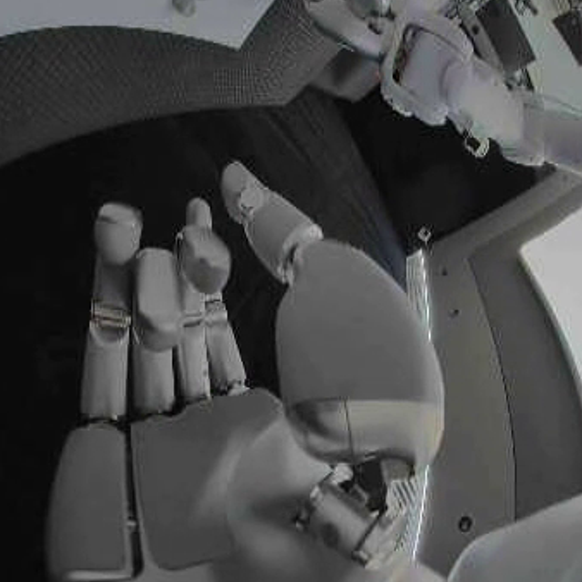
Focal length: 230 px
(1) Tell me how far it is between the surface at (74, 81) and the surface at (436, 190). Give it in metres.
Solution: 3.410 m
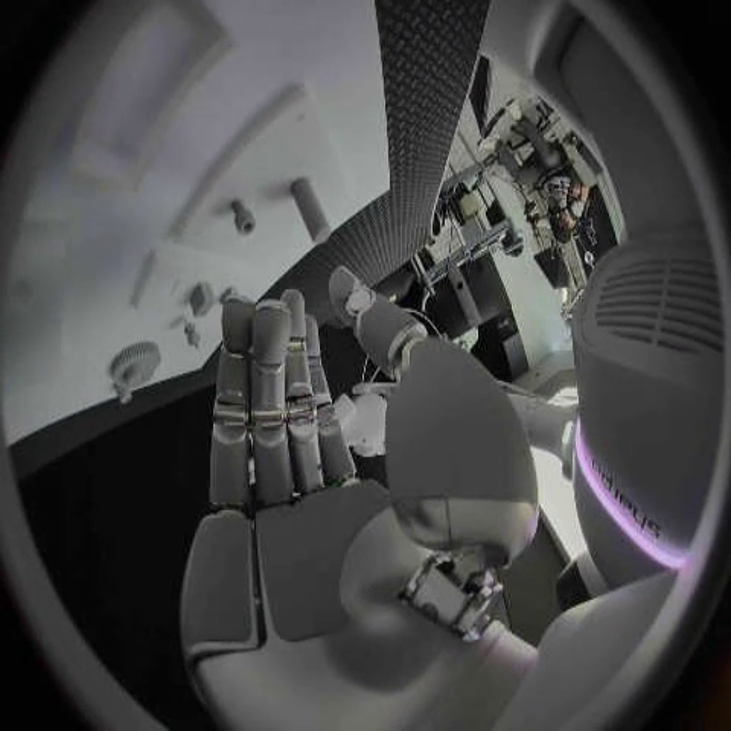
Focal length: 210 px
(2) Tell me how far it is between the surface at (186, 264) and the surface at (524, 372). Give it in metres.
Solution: 3.748 m
